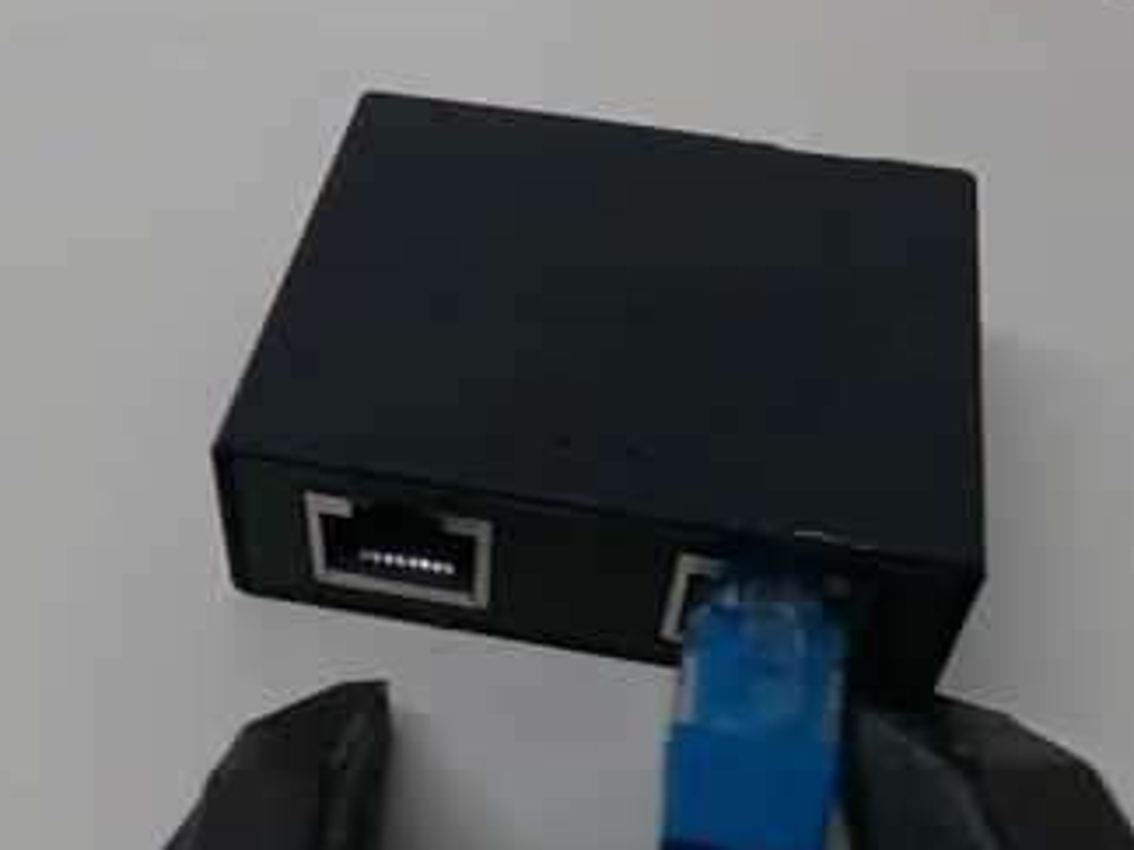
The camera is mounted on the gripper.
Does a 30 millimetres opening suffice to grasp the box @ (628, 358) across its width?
no
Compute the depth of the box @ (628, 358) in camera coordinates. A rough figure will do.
approximately 94 millimetres
